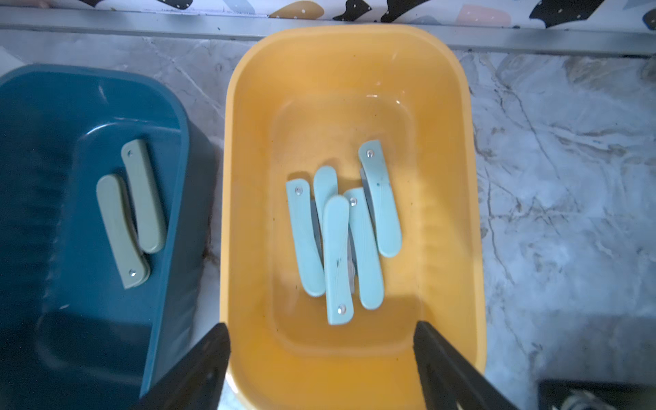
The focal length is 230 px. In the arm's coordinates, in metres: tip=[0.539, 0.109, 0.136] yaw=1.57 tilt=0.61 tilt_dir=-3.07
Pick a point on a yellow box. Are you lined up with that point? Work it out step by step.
Yellow box: pixel (326, 89)
Where the gripper would land if it went straight down: (329, 288)
Gap right in the picture ≈ -0.004 m
Gap up in the picture ≈ 0.165 m
Picture right, in the arm's axes = (cos(yaw), sin(yaw)) = (cos(1.57), sin(1.57)) = (0.001, 1.000)
Picture up, in the arm's axes = (-sin(yaw), cos(yaw)) = (-1.000, 0.001)
Move = gap right × picture right + gap up × picture up = -0.004 × (0.001, 1.000) + 0.165 × (-1.000, 0.001) = (-0.165, -0.004) m
Target = tip + move = (0.539, 0.109) + (-0.165, -0.004) = (0.374, 0.105) m
Distance to move = √((-0.165)² + (-0.004)²) = 0.165 m
Lined up (within 0.02 m)? 0.165 ≥ 0.02, so no
